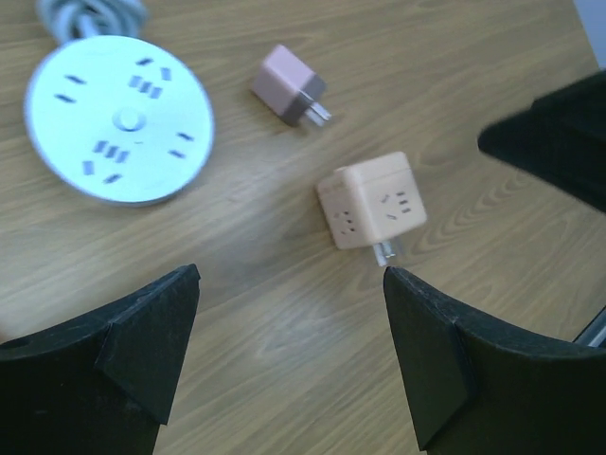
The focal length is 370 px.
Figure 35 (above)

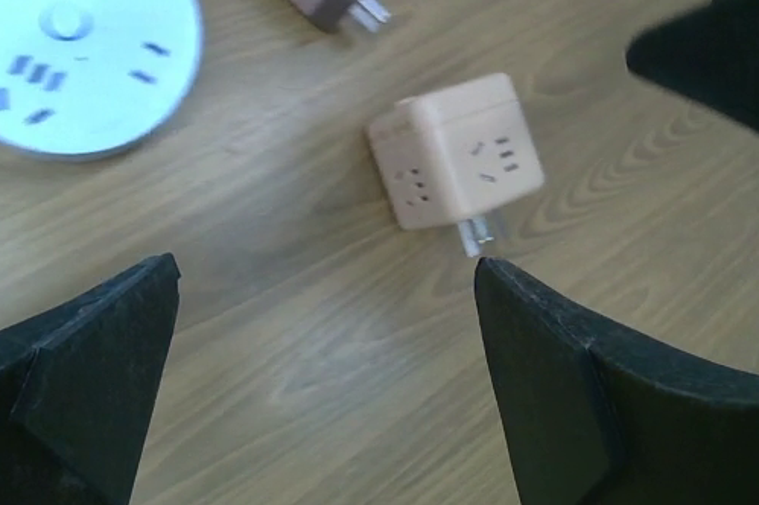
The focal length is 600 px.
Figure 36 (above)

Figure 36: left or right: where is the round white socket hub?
Left

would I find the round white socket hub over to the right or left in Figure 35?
Left

